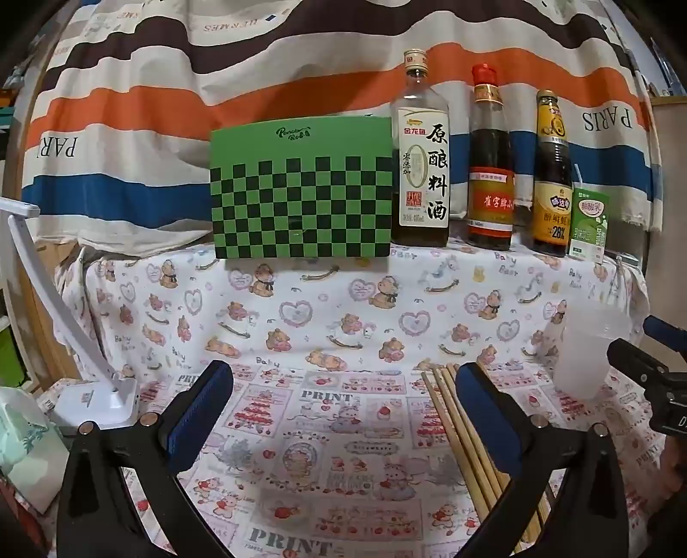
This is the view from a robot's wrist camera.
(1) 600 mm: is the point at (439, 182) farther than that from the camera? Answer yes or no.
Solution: No.
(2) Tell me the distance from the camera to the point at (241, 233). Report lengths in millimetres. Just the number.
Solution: 238
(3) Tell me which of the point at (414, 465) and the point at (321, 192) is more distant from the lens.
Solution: point at (321, 192)
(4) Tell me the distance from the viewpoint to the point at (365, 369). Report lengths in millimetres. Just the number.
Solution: 308
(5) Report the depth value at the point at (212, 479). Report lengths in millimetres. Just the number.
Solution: 147
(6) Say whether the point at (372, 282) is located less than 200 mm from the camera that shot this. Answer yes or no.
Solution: No.
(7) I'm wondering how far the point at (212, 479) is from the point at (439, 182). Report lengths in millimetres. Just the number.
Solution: 360
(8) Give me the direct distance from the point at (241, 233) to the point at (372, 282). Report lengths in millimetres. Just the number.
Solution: 141
